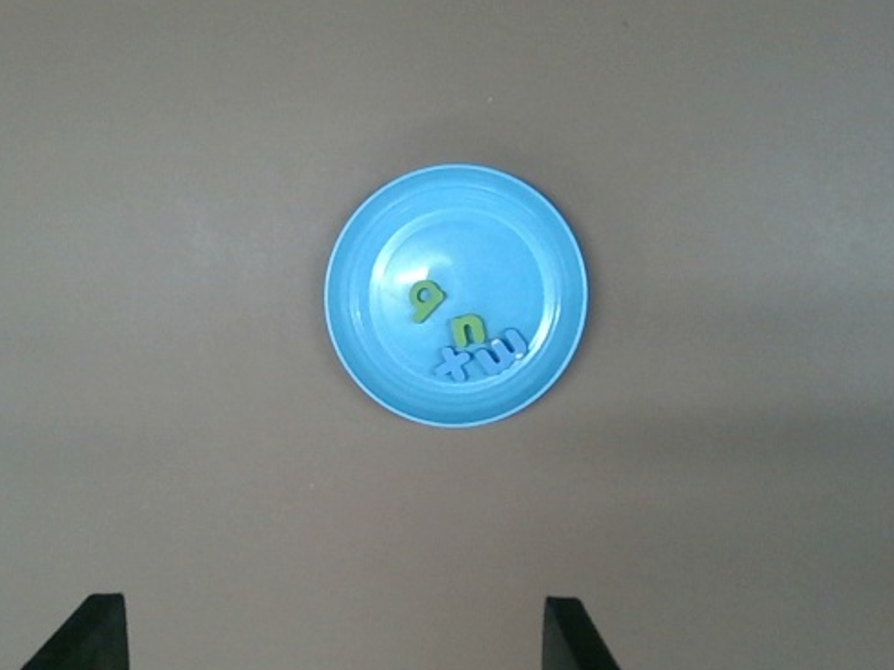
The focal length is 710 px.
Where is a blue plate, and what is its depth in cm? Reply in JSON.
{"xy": [365, 244], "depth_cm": 55.4}
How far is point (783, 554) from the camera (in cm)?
54.7
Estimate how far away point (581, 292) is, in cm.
52.2
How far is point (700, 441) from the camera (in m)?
0.546
